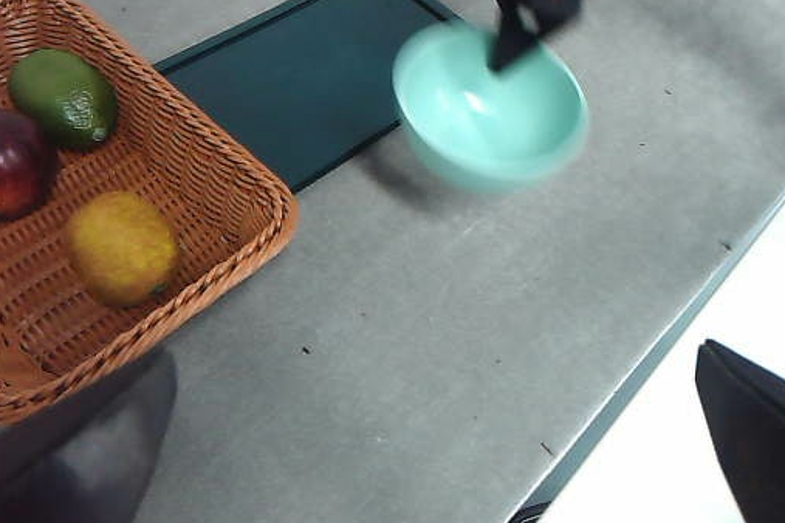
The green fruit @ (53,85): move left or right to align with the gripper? Right
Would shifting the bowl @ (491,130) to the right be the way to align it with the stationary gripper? No
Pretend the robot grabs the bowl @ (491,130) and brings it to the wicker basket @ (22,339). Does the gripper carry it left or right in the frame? Left
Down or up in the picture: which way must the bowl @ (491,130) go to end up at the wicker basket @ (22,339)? Down
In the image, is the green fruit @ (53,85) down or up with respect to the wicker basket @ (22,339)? Up
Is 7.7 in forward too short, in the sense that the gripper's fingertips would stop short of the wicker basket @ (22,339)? Yes
